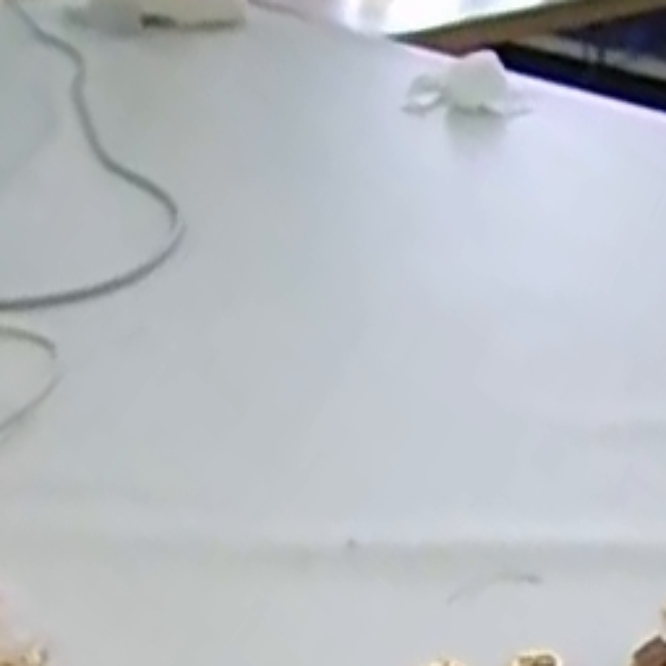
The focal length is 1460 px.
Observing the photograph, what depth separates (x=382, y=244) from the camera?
1.19 metres

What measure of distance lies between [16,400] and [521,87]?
2.006ft

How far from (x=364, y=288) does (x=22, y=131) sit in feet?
1.16

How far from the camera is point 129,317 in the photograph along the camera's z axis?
982 mm

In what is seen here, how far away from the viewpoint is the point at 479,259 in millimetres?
1217

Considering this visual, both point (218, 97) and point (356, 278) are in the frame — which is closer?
point (356, 278)

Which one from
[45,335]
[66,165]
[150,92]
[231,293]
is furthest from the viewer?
[150,92]

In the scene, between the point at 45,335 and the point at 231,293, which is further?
the point at 231,293

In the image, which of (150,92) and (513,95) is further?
(150,92)

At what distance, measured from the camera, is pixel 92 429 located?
2.942 ft

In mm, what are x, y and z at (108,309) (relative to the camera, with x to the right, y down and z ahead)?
(-150, -15, 980)

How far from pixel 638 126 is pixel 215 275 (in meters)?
0.41

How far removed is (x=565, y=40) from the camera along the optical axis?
1992 millimetres

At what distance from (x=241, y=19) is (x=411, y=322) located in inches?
20.37

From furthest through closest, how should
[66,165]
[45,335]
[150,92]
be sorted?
[150,92]
[66,165]
[45,335]

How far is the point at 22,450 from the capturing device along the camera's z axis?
0.85m

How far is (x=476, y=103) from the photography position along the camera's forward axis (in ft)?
4.30

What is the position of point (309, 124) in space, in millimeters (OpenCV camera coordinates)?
(-21, -183, 1300)

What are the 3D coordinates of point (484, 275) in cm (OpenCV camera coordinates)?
(12.5, -4.7, 120.9)

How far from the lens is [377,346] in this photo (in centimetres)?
113.2

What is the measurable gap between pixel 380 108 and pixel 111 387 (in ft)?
1.68

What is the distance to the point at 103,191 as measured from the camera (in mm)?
1339

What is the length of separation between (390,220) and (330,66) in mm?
283
